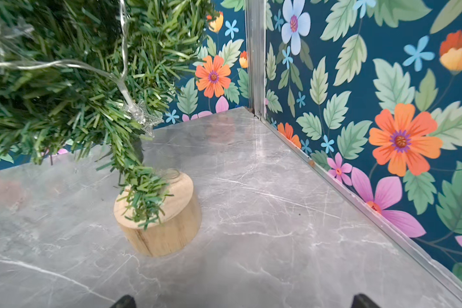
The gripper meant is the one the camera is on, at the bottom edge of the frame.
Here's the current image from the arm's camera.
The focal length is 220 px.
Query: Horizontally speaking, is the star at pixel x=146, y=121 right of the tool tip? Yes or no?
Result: No
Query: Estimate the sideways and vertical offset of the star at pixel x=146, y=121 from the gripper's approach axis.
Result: Left: 6.8 centimetres / up: 5.5 centimetres
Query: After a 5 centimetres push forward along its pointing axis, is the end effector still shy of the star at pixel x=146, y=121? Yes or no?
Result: Yes
